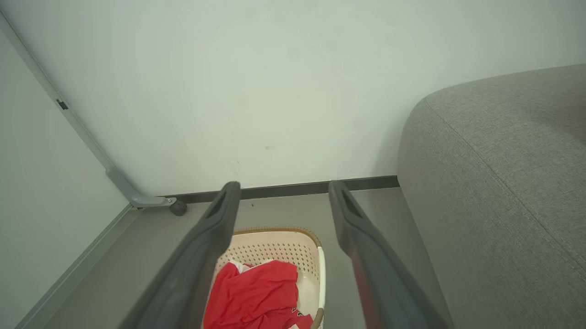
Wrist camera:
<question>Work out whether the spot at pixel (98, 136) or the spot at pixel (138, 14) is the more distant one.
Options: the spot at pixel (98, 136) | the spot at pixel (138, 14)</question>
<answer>the spot at pixel (98, 136)</answer>
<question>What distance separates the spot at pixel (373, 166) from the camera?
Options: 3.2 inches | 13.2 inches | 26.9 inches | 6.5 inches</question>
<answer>26.9 inches</answer>
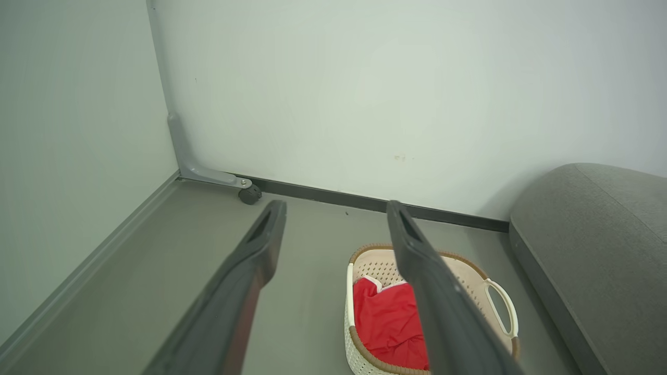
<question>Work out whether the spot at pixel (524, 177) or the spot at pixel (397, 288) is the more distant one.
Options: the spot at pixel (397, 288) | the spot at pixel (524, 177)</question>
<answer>the spot at pixel (524, 177)</answer>
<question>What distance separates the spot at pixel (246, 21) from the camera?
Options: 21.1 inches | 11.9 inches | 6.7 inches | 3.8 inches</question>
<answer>21.1 inches</answer>
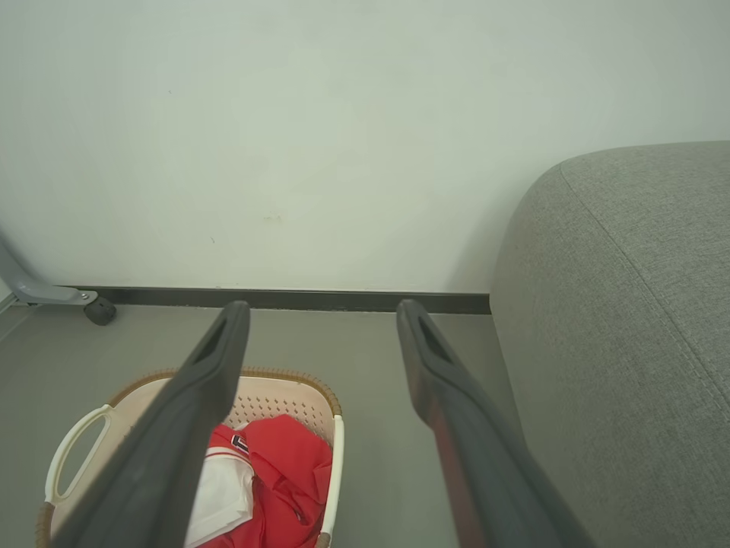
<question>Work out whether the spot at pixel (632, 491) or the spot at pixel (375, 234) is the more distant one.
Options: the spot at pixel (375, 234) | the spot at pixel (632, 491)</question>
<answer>the spot at pixel (375, 234)</answer>
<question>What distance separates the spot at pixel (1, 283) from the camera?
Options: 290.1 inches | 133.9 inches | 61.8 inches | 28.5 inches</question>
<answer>28.5 inches</answer>
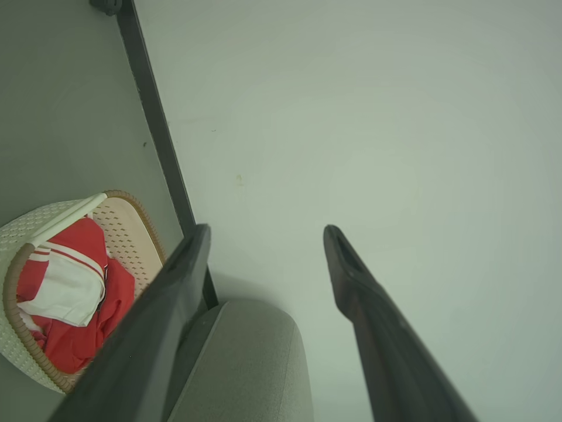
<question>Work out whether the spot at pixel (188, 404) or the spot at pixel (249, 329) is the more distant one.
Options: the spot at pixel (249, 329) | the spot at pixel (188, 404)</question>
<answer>the spot at pixel (249, 329)</answer>
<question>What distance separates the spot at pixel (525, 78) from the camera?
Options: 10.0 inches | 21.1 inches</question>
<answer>21.1 inches</answer>
